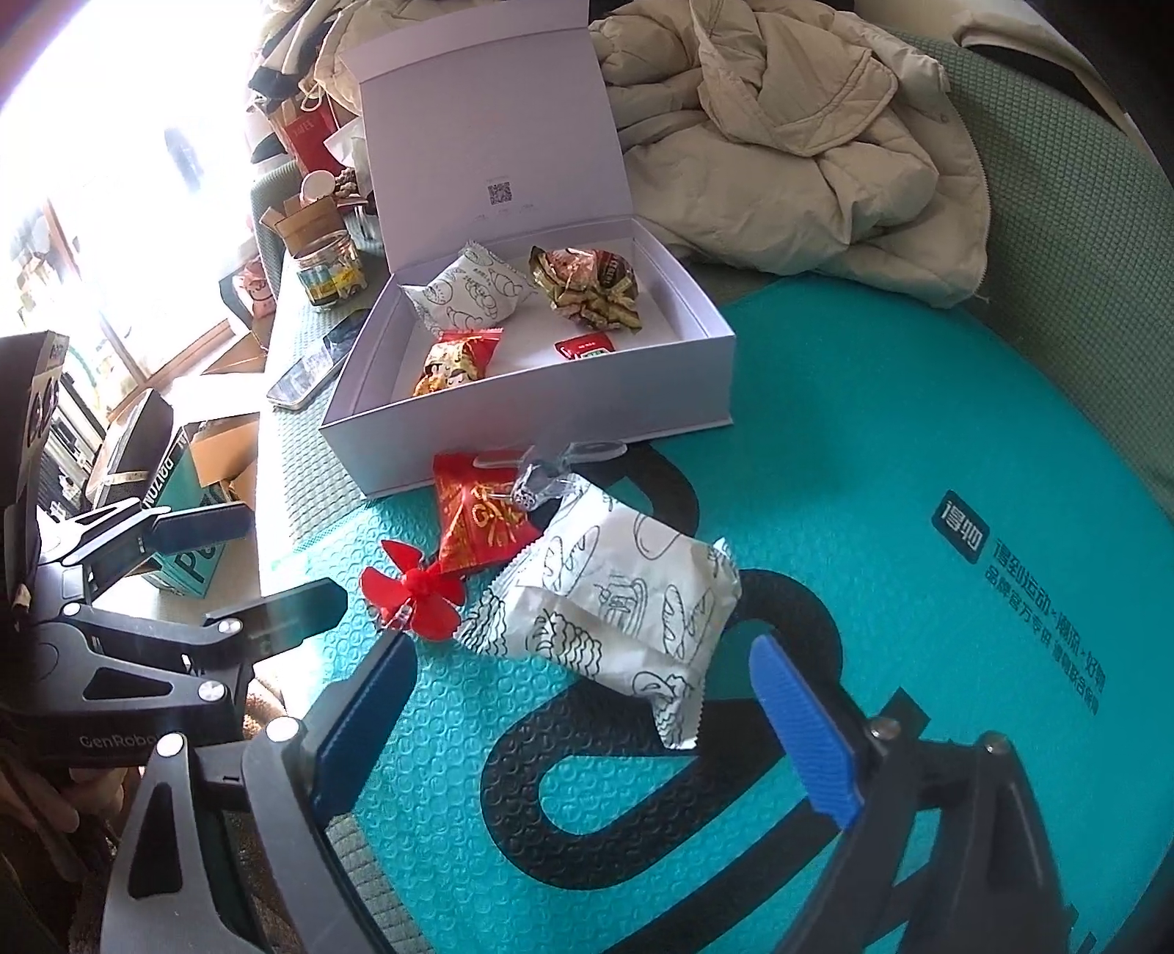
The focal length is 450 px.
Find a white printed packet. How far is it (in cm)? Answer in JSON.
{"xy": [617, 597], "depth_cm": 15.8}
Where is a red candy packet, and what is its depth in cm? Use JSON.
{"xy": [483, 528], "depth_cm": 20.3}
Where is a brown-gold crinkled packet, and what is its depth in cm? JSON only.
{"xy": [588, 286], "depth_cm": 28.3}
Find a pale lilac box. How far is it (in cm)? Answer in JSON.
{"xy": [434, 144], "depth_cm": 28.9}
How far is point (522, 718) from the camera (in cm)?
17.4
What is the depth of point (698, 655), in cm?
15.1
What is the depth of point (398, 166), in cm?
29.5
